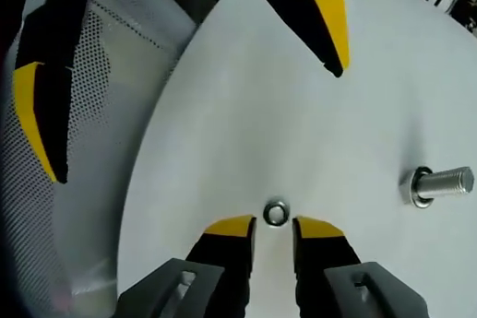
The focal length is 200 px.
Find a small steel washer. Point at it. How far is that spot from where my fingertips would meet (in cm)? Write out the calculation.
Where the fingertips would meet: at (271, 222), depth: about 12.5 cm
Small steel washer: at (277, 213), depth: about 13.3 cm
Forward = object depth - fingertip depth = 13.3 - 12.5 = 0.8 cm
Right of the fingertips: about 0.4 cm
Down from the fingertips: about -0.4 cm
Total distance = sqrt(forward^2 + right^2 + down^2) = sqrt(0.8^2 + 0.4^2 + (-0.4)^2) = 1.0 cm
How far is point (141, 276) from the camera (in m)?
0.114
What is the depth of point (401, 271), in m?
0.109
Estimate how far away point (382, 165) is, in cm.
14.0
